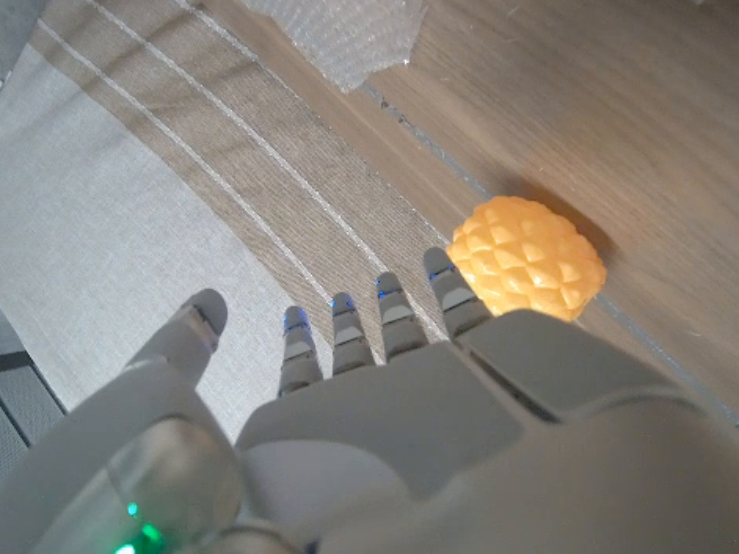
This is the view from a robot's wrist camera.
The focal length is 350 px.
Which one's nearer, the bubble wrap at x=344, y=29 or the ball at x=527, y=259?
Answer: ball
Camera-to-surface at x=548, y=275 range in inches? Digits only.
Answer: 9.6
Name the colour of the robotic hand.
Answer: Grey
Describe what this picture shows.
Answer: A grey robotic hand reaches over a wooden surface with a striped cloth, next to a knobbly yellow-orange object, with some clear plastic wrapping at the top.
Depth reading at the surface at x=498, y=19 in inches? Digits only.
Answer: 7.0
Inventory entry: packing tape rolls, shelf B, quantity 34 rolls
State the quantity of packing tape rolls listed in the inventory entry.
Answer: The entry lists 34 rolls of packing tape.
